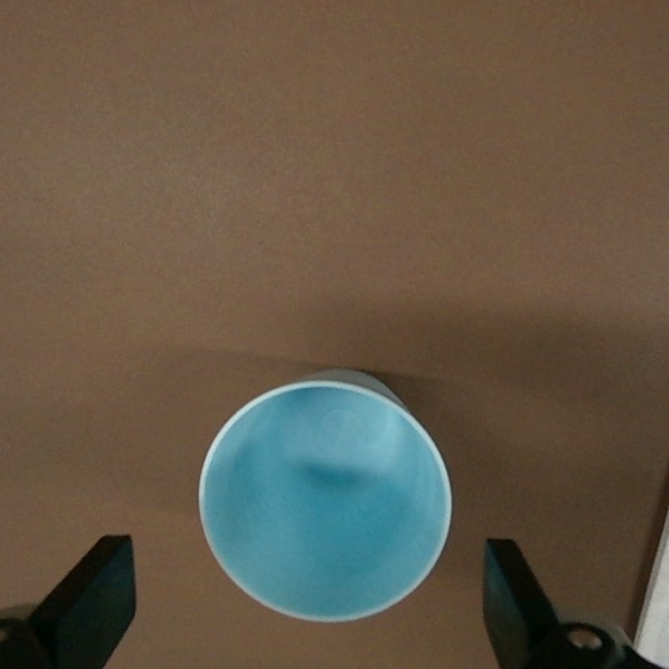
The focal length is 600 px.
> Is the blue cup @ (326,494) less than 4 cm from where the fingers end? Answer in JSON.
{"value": false}
